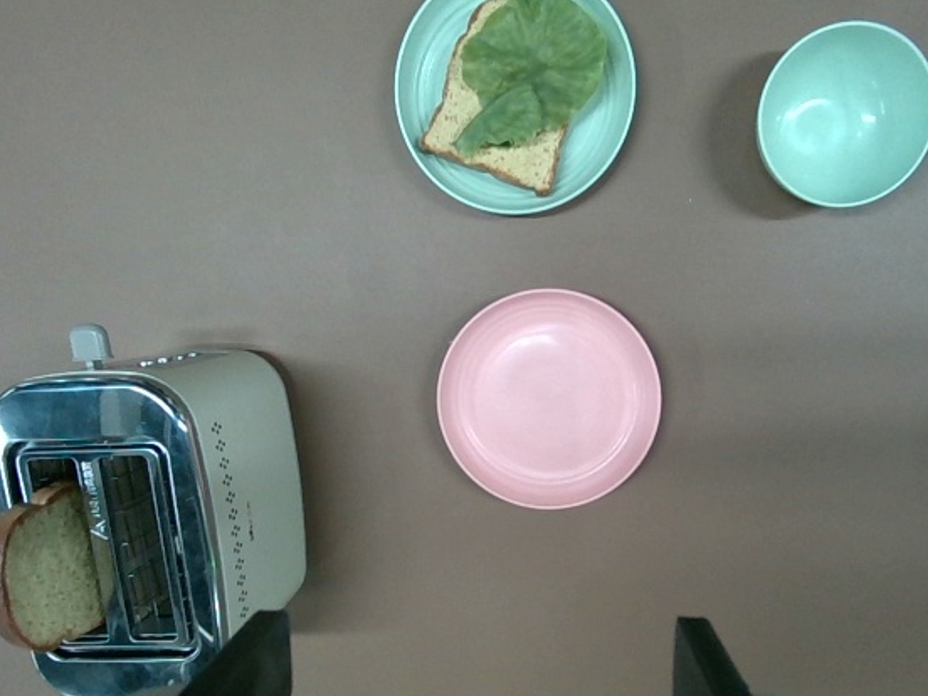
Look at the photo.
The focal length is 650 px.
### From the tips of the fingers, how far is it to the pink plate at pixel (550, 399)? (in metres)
about 0.445 m

